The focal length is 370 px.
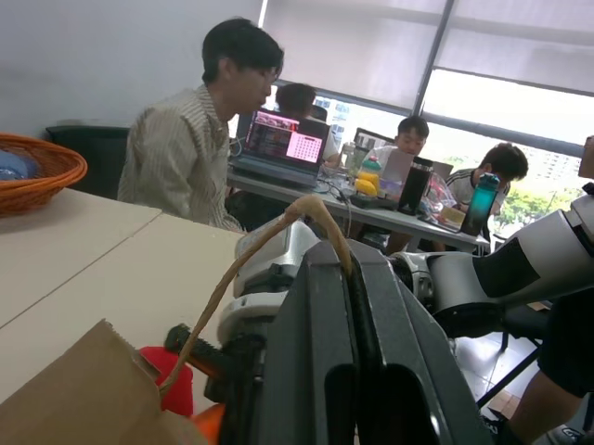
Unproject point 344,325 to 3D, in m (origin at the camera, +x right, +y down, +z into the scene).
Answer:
(0.009, 0.017, 0.063)

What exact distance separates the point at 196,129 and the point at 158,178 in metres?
0.154

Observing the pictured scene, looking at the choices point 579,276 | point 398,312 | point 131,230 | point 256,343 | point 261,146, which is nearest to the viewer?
point 398,312

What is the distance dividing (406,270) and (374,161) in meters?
1.208

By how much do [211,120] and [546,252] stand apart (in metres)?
0.847

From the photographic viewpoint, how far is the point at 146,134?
0.884 m

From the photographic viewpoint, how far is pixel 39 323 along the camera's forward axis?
0.373m

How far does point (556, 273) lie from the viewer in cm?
28.9

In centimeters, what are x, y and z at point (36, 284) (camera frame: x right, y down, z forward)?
(-30.1, 6.9, 43.2)

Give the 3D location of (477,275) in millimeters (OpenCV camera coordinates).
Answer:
(167, 46, 330)

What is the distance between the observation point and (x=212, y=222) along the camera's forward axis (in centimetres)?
103.5

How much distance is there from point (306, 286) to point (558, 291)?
315 mm

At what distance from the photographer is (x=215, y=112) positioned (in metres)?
0.978

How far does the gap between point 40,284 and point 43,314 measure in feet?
0.214

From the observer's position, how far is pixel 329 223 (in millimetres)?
83

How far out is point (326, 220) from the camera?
0.273 ft

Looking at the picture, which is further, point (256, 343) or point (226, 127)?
point (226, 127)

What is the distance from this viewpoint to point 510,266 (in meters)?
0.310

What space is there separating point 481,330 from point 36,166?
835 millimetres

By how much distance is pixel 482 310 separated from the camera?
0.315 meters

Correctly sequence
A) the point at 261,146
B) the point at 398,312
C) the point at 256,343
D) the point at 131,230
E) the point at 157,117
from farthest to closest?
1. the point at 261,146
2. the point at 157,117
3. the point at 131,230
4. the point at 256,343
5. the point at 398,312

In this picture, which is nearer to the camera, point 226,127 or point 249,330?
point 249,330

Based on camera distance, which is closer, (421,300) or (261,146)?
(421,300)
